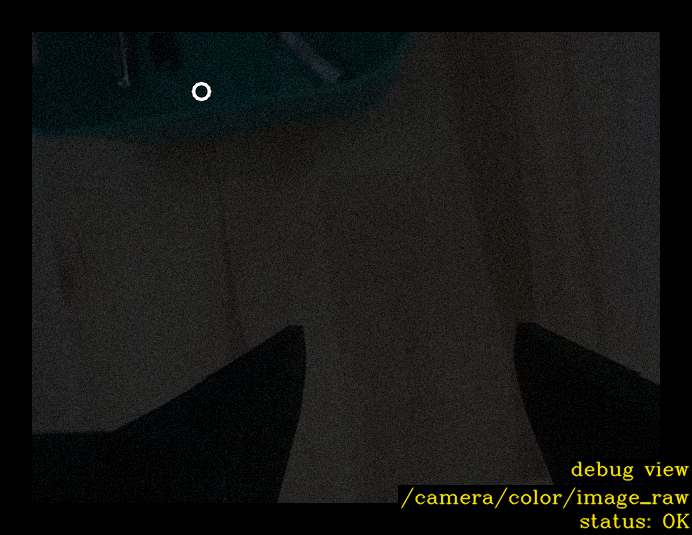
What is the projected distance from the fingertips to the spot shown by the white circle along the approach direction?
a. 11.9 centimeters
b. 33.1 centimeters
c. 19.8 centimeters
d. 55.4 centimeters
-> a
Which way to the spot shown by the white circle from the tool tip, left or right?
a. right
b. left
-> b
